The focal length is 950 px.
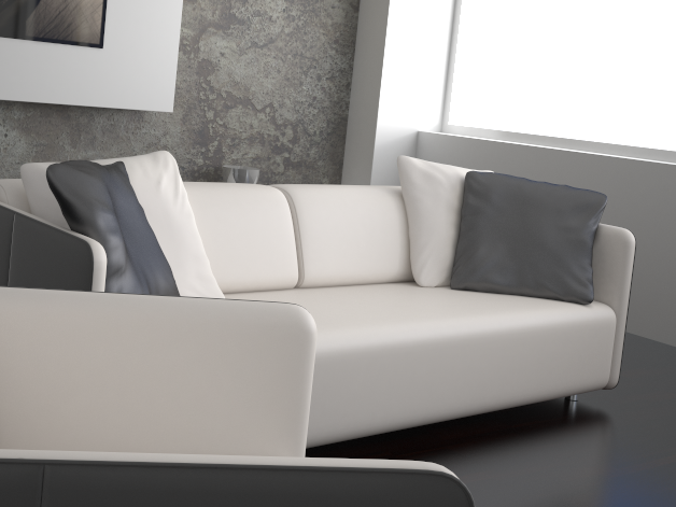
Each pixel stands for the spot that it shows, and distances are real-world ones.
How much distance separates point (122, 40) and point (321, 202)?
186 cm

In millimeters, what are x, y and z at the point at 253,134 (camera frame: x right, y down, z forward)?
(-506, -715, 5635)

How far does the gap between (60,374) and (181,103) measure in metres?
3.82

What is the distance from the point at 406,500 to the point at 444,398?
2.01 meters

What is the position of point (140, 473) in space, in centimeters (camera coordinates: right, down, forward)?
(-20, 22, 98)

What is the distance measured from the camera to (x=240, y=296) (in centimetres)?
310

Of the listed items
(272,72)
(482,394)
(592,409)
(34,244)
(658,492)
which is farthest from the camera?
(272,72)

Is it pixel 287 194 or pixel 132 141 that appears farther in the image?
pixel 132 141

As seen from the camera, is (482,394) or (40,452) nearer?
(40,452)

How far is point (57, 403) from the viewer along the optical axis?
164 centimetres

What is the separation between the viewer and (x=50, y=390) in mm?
1635

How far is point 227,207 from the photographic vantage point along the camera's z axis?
3.13m

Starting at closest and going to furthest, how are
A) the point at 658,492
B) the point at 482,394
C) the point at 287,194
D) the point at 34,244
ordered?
the point at 34,244 < the point at 658,492 < the point at 482,394 < the point at 287,194

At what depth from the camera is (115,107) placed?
15.5 feet

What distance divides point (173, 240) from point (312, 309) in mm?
485

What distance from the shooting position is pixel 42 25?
14.4ft

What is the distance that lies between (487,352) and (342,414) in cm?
62

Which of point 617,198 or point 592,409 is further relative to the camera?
point 617,198

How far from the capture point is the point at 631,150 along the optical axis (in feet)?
16.9

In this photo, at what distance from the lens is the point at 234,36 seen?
542 cm

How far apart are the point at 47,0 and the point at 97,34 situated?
305 mm

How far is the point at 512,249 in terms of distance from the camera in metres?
3.62

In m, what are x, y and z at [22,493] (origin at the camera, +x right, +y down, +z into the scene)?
(-0.31, 0.24, 0.95)
